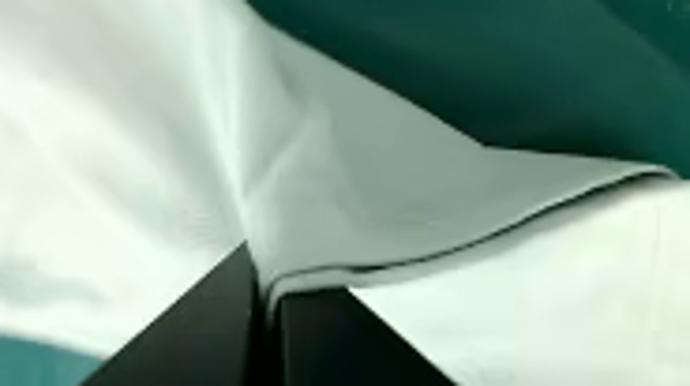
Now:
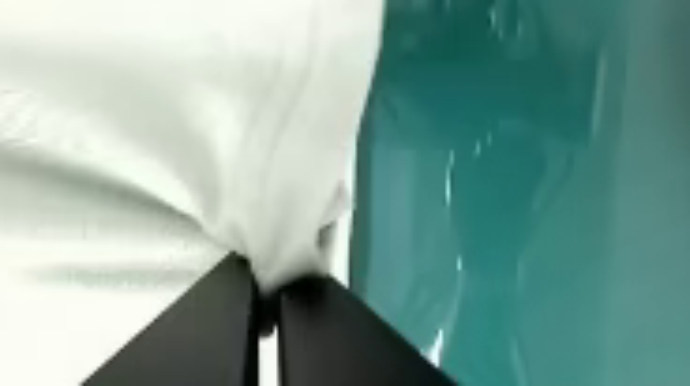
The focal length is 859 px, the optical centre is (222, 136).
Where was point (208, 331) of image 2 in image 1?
on the gripper
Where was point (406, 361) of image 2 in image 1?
on the gripper
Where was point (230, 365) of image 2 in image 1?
on the gripper
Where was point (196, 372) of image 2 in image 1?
on the gripper
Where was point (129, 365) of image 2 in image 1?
on the gripper
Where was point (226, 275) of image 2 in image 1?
on the gripper
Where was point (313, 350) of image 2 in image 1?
on the gripper
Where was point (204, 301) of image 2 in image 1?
on the gripper
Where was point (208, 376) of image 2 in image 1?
on the gripper
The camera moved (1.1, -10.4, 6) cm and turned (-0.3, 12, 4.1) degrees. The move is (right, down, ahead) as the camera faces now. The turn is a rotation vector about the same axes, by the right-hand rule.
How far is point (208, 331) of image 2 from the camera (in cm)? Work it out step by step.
Match in image 1: it moves with the camera, so can't triangulate
Depth ≈ 12.3 cm
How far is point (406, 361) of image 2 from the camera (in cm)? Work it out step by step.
Match in image 1: it moves with the camera, so can't triangulate
Depth ≈ 11.3 cm
